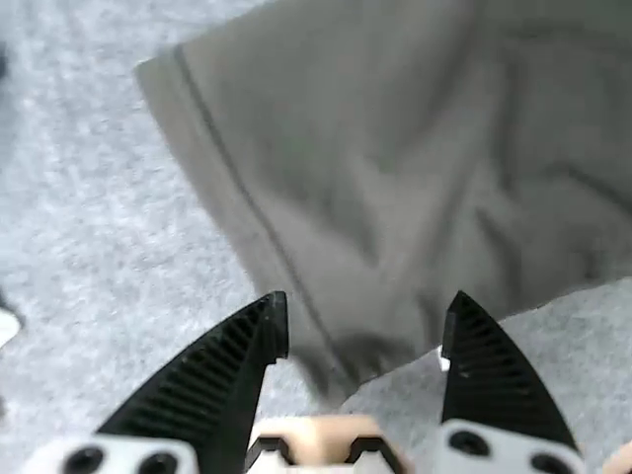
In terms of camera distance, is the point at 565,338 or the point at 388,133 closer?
the point at 388,133

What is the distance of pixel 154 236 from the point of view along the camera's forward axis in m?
0.197

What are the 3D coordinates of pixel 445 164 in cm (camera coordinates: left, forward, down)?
(-5.8, 18.3, -2.8)

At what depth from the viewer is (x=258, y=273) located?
20.3 cm

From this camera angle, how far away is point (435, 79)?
0.172 m

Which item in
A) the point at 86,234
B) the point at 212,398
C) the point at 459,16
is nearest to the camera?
the point at 212,398

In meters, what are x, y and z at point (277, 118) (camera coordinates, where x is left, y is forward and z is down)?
(0.011, 0.178, -0.046)

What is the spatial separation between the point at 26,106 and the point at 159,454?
16.2 cm

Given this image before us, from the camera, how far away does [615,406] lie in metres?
0.226

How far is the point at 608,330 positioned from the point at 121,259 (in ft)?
0.745

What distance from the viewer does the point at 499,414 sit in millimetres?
83

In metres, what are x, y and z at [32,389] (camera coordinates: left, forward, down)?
(0.141, 0.232, 0.081)

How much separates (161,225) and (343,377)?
112mm

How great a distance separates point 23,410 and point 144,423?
0.670 feet

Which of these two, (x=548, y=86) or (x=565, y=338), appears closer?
(x=548, y=86)

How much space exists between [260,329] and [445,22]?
5.09 inches

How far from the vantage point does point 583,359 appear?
0.709ft

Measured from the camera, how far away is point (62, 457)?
70mm

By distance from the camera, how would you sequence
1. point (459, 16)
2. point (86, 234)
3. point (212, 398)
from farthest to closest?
point (86, 234) → point (459, 16) → point (212, 398)

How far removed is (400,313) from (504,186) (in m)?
0.072

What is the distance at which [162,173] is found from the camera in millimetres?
187

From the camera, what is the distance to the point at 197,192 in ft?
0.622

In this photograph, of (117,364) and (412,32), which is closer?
(412,32)
